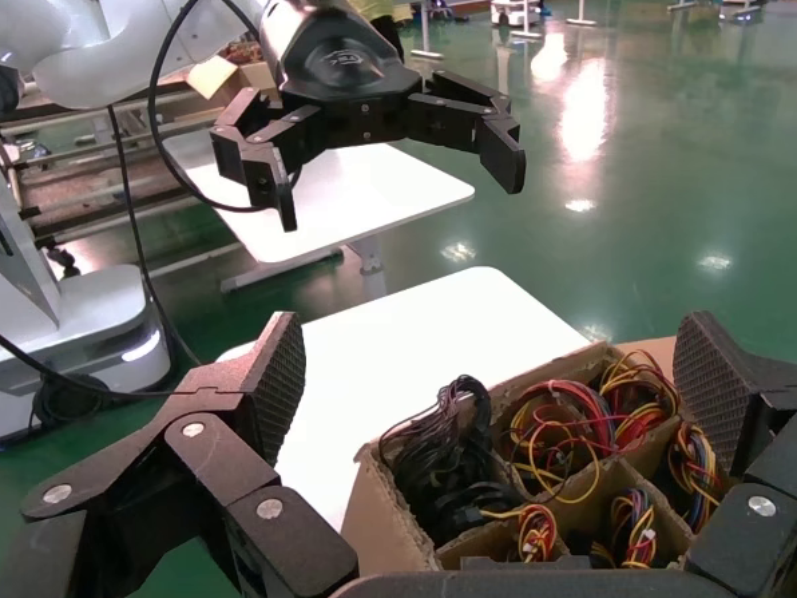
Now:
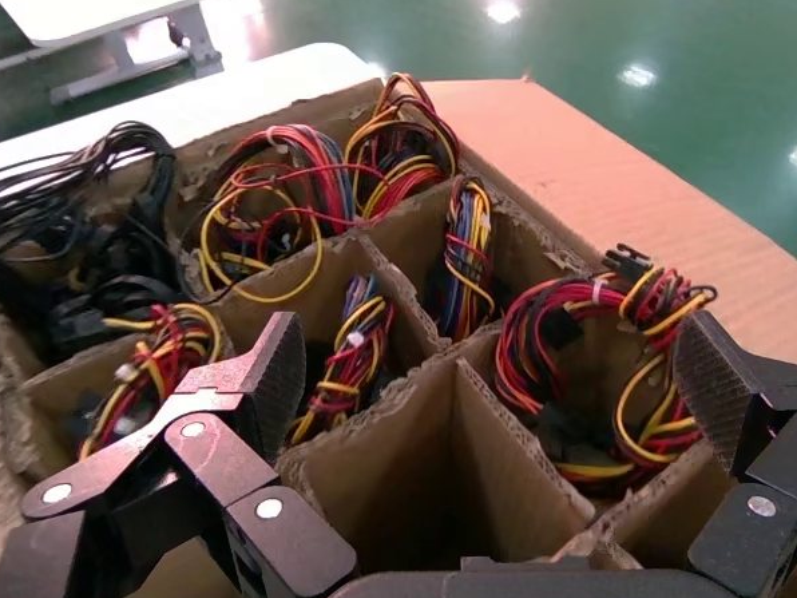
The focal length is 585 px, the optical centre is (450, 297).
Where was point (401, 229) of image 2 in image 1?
[641, 452]
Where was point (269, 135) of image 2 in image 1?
[550, 386]
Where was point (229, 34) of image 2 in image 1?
hidden
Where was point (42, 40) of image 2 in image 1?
[267, 262]
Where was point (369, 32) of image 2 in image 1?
[481, 234]
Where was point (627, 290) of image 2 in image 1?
out of view
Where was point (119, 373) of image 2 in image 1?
[525, 550]
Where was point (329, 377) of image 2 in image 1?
[634, 559]
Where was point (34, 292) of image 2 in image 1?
[418, 488]
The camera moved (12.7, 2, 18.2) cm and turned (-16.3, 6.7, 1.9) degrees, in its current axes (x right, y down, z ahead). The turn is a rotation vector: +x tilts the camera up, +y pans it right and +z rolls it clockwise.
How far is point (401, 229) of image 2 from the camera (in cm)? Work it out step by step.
Same point in image 1: (641, 452)
Lens distortion: small
With the camera's turn undone = (641, 452) rotated by (16.3, -6.7, -1.9) degrees = (565, 275)
Shift in x = 565 - 401 = 164 px
Pixels from centre = 565 - 450 = 115 px
Depth = (focal length × move right - pixels from centre × move ahead) / shift = (585 × 12.7 - 115 × 18.2) / 164 = (7429.5 - 2093) / 164 = 5336.5 / 164 = 32.5 cm
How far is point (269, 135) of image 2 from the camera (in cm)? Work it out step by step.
Same point in image 1: (550, 386)
Lens distortion: small
With the camera's turn undone = (550, 386) rotated by (16.3, -6.7, -1.9) degrees = (480, 216)
Shift in x = 480 - 269 = 211 px
Pixels from centre = 480 - 450 = 30 px
Depth = (focal length × move right - pixels from centre × move ahead) / shift = (585 × 12.7 - 30 × 18.2) / 211 = (7429.5 - 546) / 211 = 6883.5 / 211 = 32.6 cm
